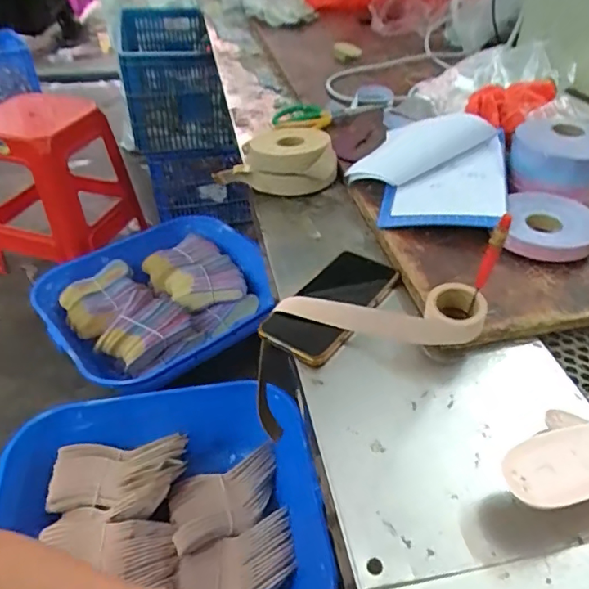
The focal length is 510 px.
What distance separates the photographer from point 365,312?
48.9cm

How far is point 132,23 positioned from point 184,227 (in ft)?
2.83

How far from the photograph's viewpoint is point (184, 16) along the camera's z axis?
1.94 metres

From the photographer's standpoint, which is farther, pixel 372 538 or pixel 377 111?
pixel 377 111

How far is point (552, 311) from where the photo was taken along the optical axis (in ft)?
1.62

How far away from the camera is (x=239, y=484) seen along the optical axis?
3.461 ft

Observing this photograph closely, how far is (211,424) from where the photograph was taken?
1.14 metres

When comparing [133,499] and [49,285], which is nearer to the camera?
[133,499]

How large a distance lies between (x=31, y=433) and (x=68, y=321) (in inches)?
15.10

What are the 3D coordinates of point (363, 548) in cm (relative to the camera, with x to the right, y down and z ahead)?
(4.7, 17.4, 34.9)

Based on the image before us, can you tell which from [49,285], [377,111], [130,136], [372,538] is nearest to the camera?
[372,538]

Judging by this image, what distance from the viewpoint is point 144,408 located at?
1.11 meters

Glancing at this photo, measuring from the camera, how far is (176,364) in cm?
120.6

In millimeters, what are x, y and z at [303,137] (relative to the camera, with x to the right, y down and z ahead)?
(13, -220, 714)

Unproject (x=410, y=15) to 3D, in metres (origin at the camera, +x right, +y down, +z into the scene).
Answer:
(0.274, -0.661, 1.204)

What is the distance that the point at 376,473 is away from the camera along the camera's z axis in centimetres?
38.7

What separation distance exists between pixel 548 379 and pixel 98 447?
2.980 feet

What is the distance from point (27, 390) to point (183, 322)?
507 millimetres

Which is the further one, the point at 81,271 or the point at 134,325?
the point at 81,271

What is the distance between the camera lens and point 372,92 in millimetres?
869

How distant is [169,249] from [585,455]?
138.2 cm

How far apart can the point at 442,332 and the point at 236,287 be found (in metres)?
1.07

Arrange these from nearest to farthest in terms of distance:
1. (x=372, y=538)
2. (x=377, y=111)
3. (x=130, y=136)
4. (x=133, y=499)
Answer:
1. (x=372, y=538)
2. (x=377, y=111)
3. (x=133, y=499)
4. (x=130, y=136)
